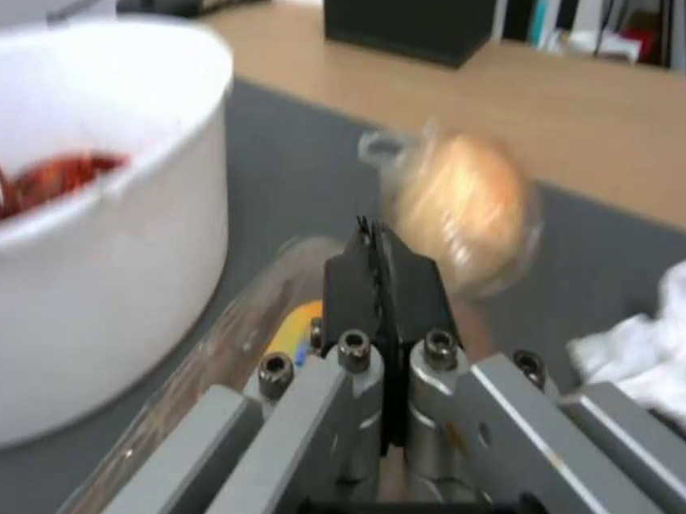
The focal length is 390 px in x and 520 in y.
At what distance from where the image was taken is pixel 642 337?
18.8cm

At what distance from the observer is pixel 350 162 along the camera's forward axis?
33.0cm

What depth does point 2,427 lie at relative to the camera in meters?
0.173

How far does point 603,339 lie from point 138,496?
20.8cm

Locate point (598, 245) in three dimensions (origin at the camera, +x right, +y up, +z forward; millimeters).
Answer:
(163, 6, 253)

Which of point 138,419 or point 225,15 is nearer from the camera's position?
point 138,419

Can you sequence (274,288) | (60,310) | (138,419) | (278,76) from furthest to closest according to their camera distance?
(278,76)
(274,288)
(138,419)
(60,310)

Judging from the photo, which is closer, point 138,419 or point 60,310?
point 60,310

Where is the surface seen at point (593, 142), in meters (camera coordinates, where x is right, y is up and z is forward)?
(0.220, 0.076, 0.344)

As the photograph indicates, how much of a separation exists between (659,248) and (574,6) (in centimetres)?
103.1

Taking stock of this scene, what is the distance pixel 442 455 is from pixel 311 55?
0.496 metres

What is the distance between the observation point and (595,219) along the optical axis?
0.882ft

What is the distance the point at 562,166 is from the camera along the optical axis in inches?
12.72

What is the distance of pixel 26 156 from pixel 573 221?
39.4cm

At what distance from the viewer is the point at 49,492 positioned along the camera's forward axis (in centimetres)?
16.9

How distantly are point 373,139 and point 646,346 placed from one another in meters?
0.225

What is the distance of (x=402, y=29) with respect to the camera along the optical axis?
1.548 ft

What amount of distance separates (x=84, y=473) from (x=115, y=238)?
8.4 cm

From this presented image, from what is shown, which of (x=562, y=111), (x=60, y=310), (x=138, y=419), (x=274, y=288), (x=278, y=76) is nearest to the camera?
(x=60, y=310)

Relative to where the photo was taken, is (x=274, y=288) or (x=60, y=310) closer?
(x=60, y=310)

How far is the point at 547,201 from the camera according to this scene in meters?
0.283

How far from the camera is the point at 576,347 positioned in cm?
19.8

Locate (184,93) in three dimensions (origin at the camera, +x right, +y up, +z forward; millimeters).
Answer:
(-112, 87, 273)
